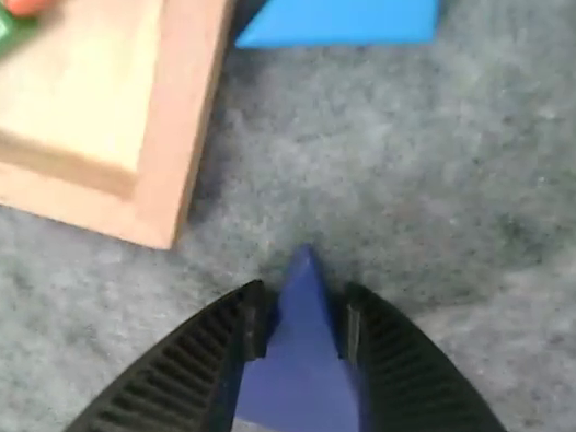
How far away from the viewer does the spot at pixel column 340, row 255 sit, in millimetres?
119 millimetres

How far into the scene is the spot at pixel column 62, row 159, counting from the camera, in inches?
4.3 inches

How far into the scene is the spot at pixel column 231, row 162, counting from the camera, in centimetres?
11.1 centimetres

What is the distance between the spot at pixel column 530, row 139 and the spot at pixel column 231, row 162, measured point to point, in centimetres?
6.4 centimetres

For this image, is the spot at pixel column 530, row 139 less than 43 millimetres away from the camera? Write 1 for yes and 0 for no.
0

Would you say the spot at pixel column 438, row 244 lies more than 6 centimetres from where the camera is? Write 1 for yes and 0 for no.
1

